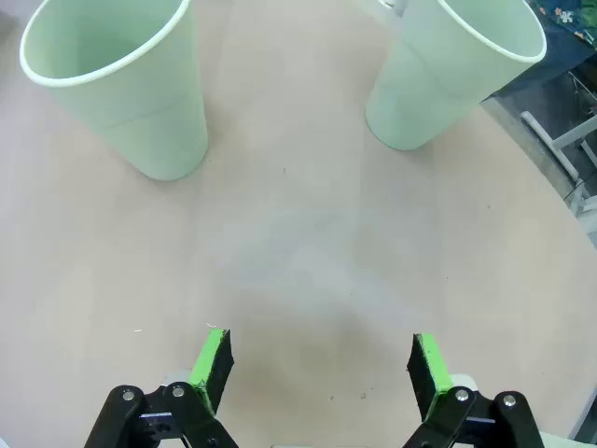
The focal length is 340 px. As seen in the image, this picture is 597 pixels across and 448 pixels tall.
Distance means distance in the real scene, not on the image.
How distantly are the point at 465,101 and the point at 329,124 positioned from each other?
0.129 m

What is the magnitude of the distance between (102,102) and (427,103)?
0.190 meters

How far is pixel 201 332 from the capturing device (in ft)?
0.805

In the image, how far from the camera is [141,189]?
25.6 cm

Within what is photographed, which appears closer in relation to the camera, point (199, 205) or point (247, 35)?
point (199, 205)

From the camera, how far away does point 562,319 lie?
0.942 ft

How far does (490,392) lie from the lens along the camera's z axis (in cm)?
26.5

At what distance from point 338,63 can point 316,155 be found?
0.104 metres

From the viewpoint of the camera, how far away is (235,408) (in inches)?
9.42

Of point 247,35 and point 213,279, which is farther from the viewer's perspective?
point 247,35

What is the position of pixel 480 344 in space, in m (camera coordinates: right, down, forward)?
(0.170, 0.101, 0.270)

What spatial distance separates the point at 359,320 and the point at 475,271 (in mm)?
121

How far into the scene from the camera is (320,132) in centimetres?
28.1

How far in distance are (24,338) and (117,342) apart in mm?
104

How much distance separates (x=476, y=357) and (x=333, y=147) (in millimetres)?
233

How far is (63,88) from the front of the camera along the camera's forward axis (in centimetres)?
9.9

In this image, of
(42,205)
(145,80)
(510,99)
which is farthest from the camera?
(510,99)

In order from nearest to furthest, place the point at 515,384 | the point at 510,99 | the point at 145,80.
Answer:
1. the point at 145,80
2. the point at 515,384
3. the point at 510,99

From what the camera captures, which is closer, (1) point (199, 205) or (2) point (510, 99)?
(1) point (199, 205)

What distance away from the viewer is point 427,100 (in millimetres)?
195

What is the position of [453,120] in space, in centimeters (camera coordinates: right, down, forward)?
(11.4, -8.5, 21.9)

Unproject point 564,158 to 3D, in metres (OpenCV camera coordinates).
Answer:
(1.480, -0.437, 1.412)

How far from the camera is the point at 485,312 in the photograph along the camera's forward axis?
27.5 centimetres
